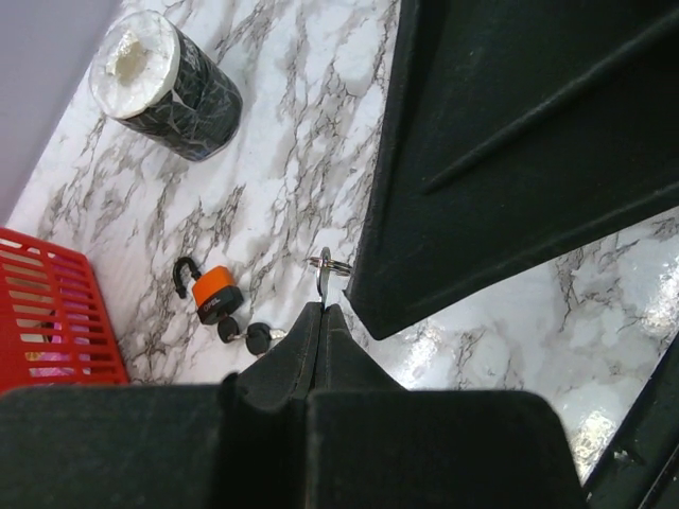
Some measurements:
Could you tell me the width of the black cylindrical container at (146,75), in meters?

~0.096 m

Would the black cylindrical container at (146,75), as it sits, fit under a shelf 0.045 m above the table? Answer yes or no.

no

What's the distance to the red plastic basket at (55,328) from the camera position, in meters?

~0.403 m

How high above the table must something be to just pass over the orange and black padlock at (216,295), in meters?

~0.025 m

